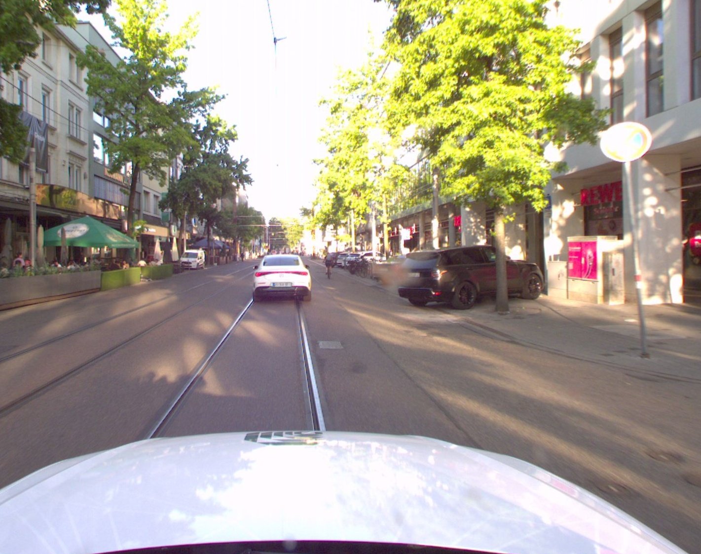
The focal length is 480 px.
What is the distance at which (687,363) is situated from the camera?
7.42 metres

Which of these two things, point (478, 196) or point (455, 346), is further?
point (478, 196)

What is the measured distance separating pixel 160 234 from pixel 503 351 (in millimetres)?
36728

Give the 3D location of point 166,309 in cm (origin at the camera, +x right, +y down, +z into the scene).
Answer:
(-514, 89, 1267)

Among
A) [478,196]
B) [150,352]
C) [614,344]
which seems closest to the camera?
[150,352]

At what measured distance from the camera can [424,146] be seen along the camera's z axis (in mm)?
14348

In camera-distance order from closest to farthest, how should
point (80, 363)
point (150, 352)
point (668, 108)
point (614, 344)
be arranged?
point (80, 363)
point (150, 352)
point (614, 344)
point (668, 108)

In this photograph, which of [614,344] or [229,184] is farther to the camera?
[229,184]

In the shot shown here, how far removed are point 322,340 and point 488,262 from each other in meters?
7.51

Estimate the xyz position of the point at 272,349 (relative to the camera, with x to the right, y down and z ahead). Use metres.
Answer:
(-1.27, 1.11, 7.47)

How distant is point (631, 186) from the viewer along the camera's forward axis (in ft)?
44.6

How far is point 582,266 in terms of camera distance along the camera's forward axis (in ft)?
47.8

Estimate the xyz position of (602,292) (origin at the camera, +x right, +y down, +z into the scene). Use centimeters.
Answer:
(649, 37, 1395)

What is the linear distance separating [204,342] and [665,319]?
9.48m

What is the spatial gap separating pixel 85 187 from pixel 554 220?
27498 mm

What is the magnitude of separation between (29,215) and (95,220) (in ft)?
10.9

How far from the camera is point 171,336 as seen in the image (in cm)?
859

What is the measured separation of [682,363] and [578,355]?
3.97 ft

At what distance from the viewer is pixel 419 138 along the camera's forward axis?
13173 mm

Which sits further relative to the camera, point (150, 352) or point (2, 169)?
point (2, 169)

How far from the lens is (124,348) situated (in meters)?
7.44

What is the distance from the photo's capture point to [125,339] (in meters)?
8.34

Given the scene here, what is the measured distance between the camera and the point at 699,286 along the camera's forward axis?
54.5 feet
